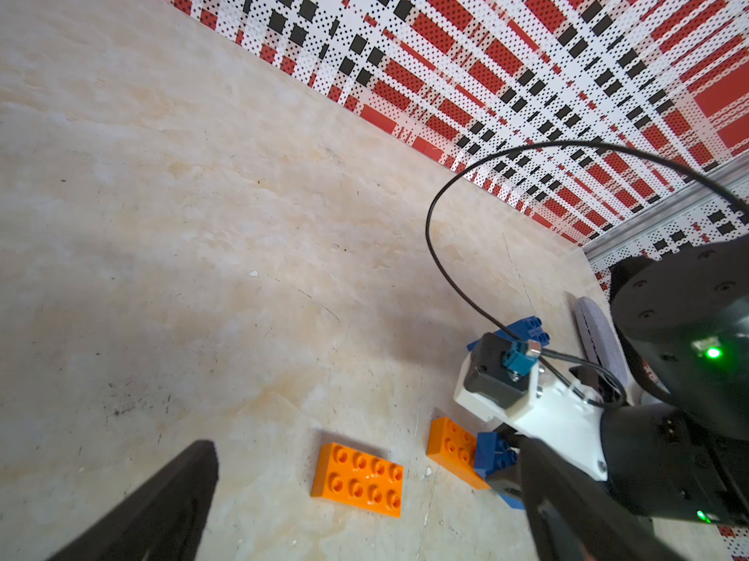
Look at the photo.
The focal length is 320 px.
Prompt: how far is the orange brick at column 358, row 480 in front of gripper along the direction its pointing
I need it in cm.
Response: Estimated 7.4 cm.

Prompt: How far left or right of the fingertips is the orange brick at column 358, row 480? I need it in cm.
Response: Something like 0.5 cm to the left.

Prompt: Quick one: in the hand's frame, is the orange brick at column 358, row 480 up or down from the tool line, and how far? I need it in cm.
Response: Approximately 12.9 cm down.

